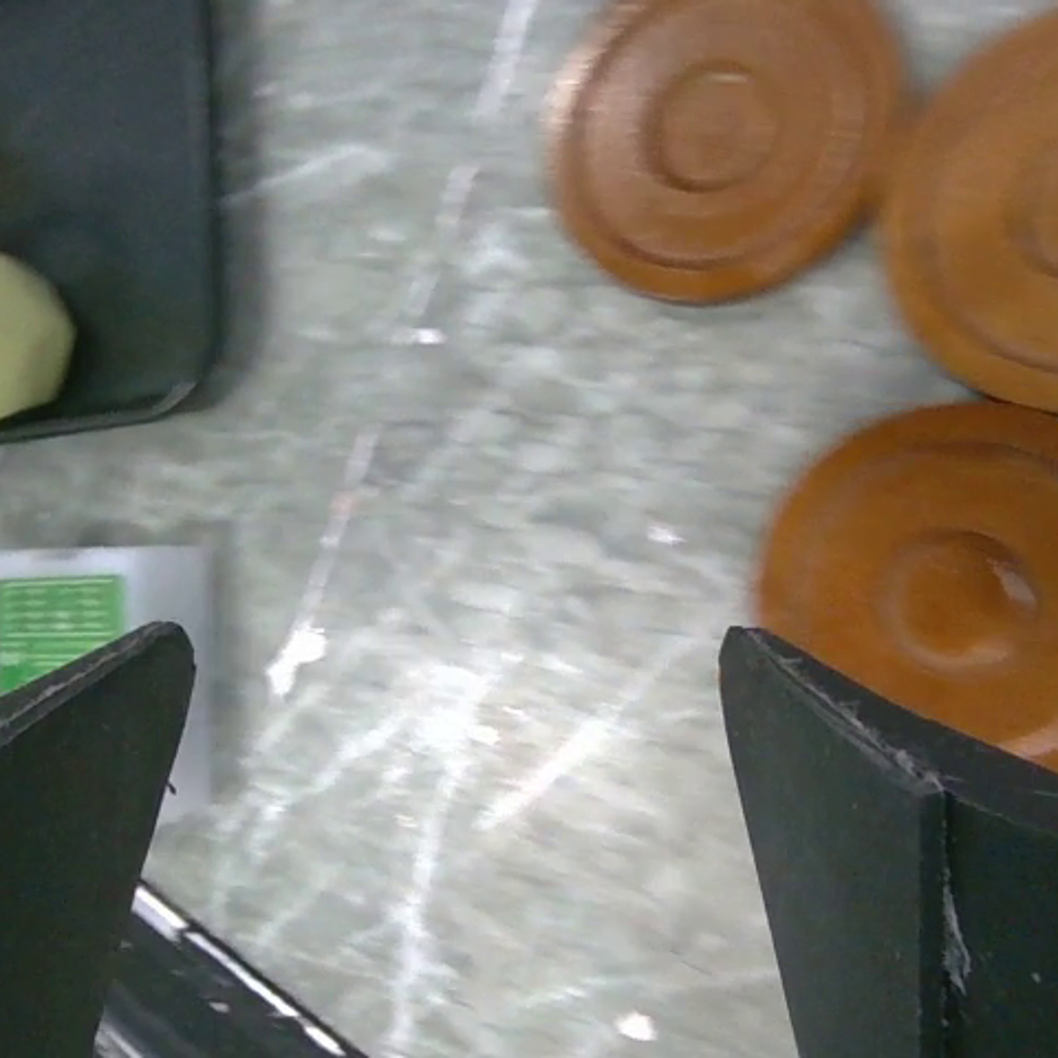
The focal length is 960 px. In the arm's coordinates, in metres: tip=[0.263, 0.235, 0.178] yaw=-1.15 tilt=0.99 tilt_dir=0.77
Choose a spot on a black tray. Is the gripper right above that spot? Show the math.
Black tray: pixel (23, 109)
Going straight down, the gripper lands at: (718, 602)
Gap right in the picture: about -0.317 m
Gap up in the picture: about 0.219 m
Picture right, in the arm's axes = (cos(yaw), sin(yaw)) = (cos(-1.15), sin(-1.15)) = (0.408, -0.913)
Picture up, in the arm's axes = (-sin(yaw), cos(yaw)) = (0.913, 0.408)
Move = gap right * picture right + gap up * picture up = -0.317 * (0.408, -0.913) + 0.219 * (0.913, 0.408) = (0.071, 0.379) m
Goal = tip + move = (0.263, 0.235) + (0.071, 0.379) = (0.334, 0.614) m
Distance to move = sqrt(0.071^2 + 0.379^2) = 0.386 m
Lined up (within 0.02 m)? 0.386 >= 0.02, so no
